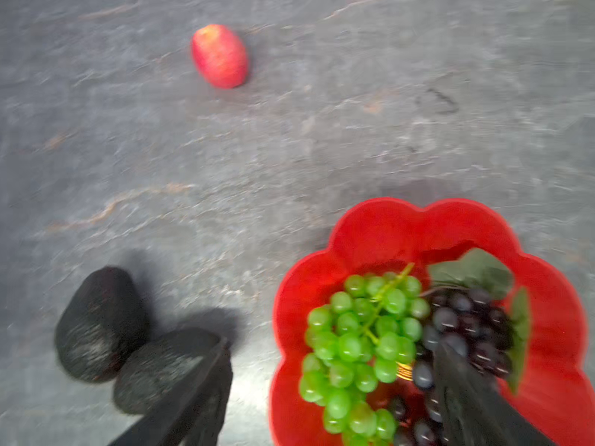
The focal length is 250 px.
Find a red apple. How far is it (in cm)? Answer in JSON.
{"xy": [220, 54], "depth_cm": 26.0}
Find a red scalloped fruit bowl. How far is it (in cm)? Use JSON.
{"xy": [386, 234], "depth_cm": 23.4}
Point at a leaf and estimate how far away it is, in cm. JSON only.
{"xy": [520, 314], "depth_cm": 19.6}
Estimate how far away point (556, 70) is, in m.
0.294
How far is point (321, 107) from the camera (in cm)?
29.5
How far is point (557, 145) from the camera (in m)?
0.276
